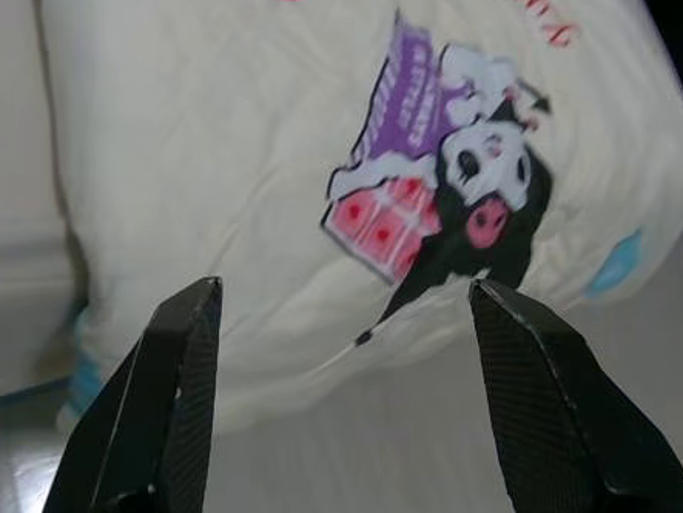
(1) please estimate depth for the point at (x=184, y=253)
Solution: 30.1 cm
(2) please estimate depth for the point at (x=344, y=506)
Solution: 85.1 cm
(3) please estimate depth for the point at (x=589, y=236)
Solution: 50.5 cm
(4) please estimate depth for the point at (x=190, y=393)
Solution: 8.5 cm
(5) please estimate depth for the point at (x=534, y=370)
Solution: 9.0 cm
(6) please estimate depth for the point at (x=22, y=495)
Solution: 65.7 cm
